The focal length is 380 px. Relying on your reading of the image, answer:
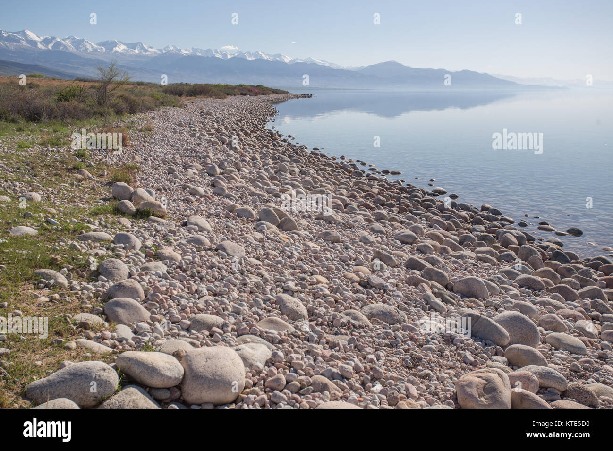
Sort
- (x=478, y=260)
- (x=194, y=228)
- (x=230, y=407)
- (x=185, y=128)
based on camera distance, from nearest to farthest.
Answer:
(x=230, y=407) < (x=194, y=228) < (x=478, y=260) < (x=185, y=128)

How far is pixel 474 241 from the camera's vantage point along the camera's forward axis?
11.2 m

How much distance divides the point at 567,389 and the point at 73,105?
19.6m

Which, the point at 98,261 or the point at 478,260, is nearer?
the point at 98,261

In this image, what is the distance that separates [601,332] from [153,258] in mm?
7763

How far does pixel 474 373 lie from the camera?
4.36 meters

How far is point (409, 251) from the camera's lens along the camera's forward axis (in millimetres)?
9281

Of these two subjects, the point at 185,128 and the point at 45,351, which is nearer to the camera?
the point at 45,351

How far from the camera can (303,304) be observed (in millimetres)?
5680

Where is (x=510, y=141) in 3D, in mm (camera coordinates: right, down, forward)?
(17985, -7417, 33432)

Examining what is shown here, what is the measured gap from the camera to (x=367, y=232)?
10031 mm

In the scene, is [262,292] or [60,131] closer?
[262,292]

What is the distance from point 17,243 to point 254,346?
3932 mm

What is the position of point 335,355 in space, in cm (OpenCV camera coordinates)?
(35, 157, 458)

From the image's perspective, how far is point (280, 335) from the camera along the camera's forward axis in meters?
4.83

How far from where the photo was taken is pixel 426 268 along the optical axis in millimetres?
7754

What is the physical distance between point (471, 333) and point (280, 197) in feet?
23.5

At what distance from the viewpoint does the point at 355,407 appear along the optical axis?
3.46 m

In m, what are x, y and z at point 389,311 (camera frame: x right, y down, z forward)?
(1.27, 1.32, 5.82)

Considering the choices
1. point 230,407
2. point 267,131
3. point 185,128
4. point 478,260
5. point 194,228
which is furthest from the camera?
point 267,131

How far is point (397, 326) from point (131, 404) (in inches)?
147

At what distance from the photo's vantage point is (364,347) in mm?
4903
